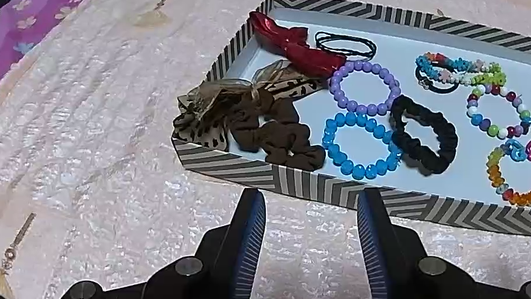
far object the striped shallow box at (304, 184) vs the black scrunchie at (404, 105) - the black scrunchie
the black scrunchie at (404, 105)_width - 6.5 cm
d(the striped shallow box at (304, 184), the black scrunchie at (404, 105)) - 11.7 cm
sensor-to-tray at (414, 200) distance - 21.4 cm
